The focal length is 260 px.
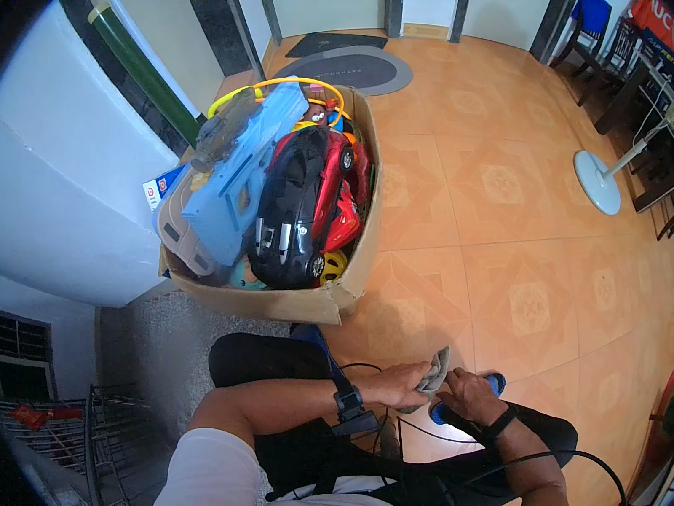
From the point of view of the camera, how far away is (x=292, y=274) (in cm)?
42.4

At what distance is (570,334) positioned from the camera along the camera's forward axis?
65.9 cm

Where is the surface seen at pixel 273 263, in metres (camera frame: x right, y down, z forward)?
(-0.107, 0.017, 0.430)

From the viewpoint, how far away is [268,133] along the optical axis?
442mm

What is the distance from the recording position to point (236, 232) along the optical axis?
411 millimetres

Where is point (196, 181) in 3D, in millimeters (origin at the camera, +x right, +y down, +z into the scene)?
(-252, -126, 405)

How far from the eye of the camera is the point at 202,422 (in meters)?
0.232

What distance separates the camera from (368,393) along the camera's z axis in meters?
0.330

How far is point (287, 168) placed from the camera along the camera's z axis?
45.1 cm

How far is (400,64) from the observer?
1102 mm

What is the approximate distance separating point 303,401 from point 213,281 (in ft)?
1.023

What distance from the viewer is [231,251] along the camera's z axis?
1.325 feet

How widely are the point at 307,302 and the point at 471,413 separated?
35.2 centimetres

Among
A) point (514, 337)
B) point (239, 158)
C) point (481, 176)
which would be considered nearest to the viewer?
point (239, 158)

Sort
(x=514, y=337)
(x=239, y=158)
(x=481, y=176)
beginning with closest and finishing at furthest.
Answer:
1. (x=239, y=158)
2. (x=514, y=337)
3. (x=481, y=176)

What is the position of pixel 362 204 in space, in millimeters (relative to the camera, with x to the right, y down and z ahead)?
(46, -90, 477)

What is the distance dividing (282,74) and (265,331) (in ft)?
4.107

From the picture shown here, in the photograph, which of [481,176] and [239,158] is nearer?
[239,158]

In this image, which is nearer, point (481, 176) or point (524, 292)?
point (524, 292)

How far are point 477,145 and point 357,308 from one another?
803mm

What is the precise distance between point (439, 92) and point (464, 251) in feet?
2.682

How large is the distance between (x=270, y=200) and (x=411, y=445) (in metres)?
0.814
